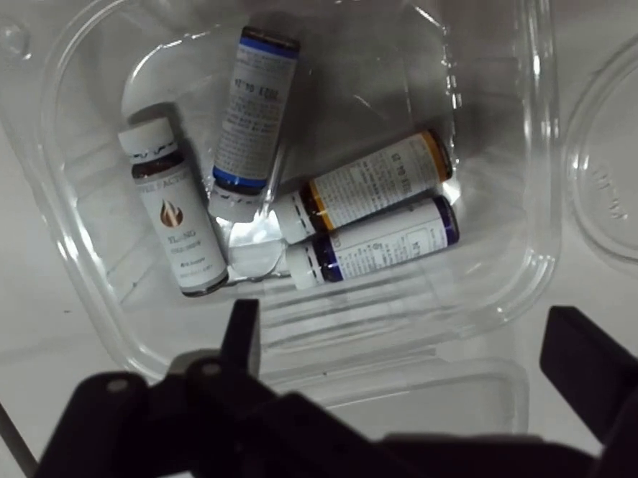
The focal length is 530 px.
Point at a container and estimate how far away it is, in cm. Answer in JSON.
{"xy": [413, 65], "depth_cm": 22.9}
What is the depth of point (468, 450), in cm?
9.4
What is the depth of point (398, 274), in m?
0.264
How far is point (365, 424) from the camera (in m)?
0.300
